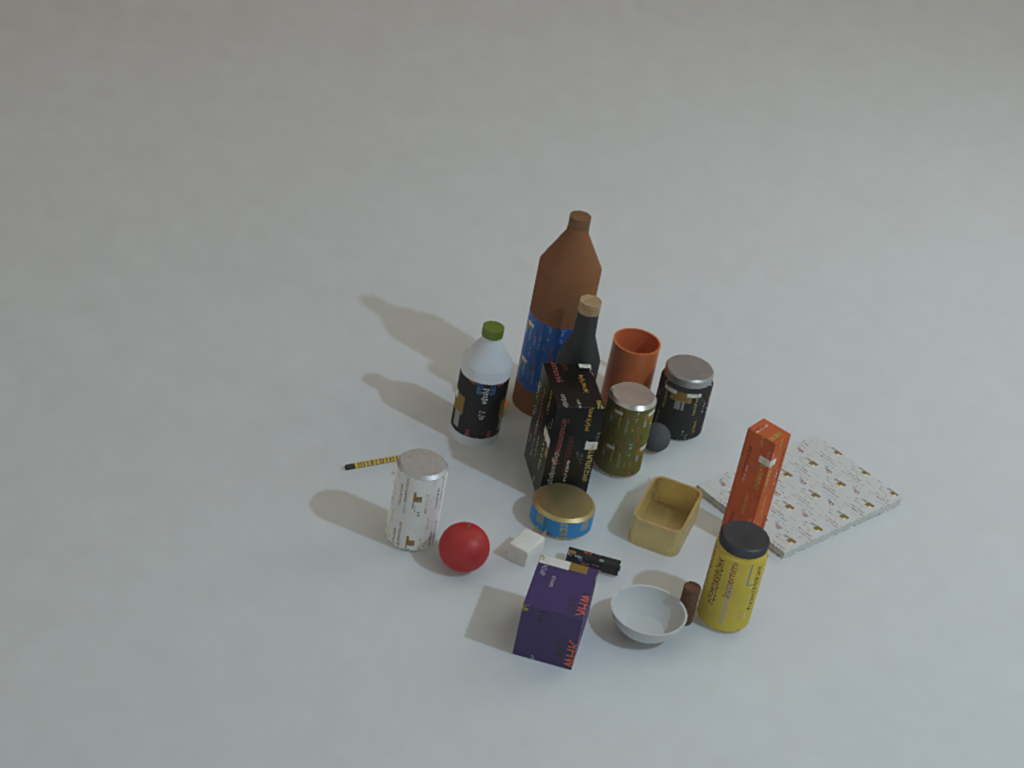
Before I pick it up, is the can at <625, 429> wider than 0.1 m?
no
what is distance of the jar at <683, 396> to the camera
around 3.00 m
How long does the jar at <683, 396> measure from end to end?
around 0.12 m
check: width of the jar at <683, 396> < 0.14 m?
yes
